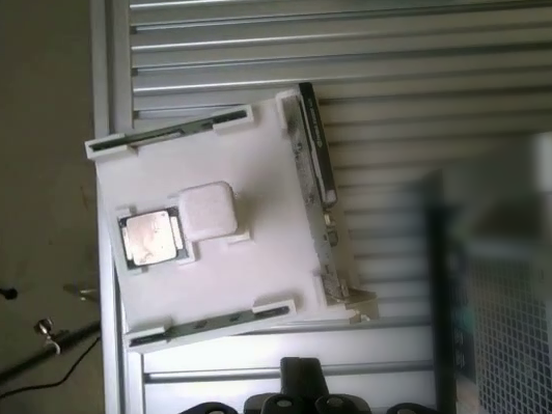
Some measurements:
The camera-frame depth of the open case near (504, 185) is 23 centimetres.
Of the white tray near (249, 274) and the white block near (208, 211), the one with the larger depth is the white tray.
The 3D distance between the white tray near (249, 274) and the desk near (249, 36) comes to 22 centimetres.
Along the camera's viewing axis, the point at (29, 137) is 129 centimetres out.
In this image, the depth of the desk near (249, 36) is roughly 38 centimetres.
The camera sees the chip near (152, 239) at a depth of 35 centimetres.
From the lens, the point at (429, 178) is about 34 centimetres away.
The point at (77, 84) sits 129 centimetres from the camera.
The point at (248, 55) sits 38 centimetres from the camera.
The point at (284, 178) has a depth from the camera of 36 centimetres.
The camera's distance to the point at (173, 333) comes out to 34 centimetres.
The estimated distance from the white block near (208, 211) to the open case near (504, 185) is 16 centimetres.
